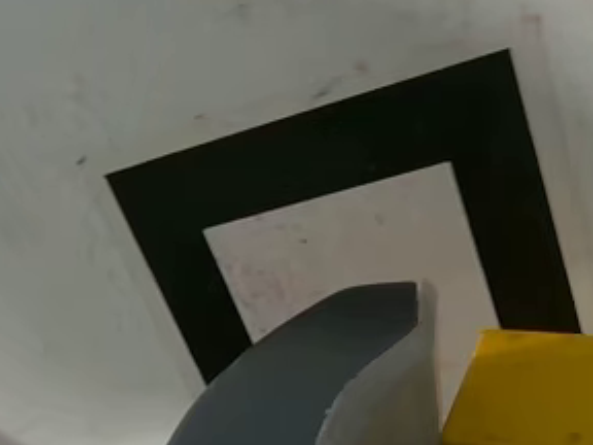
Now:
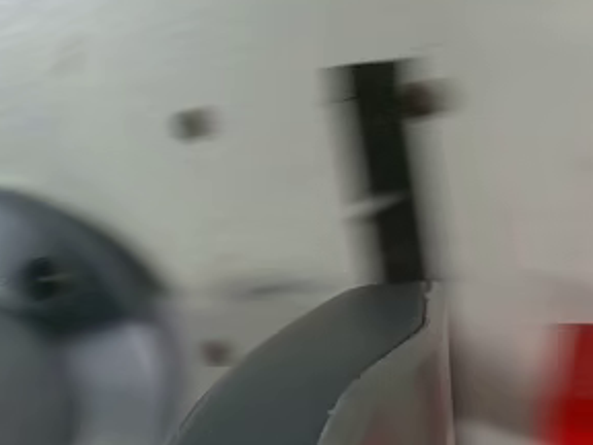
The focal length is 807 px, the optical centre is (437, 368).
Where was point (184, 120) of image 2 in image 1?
out of view
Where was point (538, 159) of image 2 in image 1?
out of view
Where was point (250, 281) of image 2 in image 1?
out of view
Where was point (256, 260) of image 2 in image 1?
out of view
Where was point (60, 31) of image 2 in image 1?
out of view
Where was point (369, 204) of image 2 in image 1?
out of view
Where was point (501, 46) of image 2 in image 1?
out of view
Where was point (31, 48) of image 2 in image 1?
out of view
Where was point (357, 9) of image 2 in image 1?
out of view
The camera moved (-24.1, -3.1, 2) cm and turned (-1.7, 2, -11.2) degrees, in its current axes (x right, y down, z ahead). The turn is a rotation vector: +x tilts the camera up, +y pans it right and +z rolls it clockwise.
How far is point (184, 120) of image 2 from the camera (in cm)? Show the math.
In image 1: out of view, so can't triangulate
Depth ≈ 21.0 cm
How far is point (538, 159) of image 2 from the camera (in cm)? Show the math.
In image 1: out of view, so can't triangulate
Depth ≈ 19.3 cm
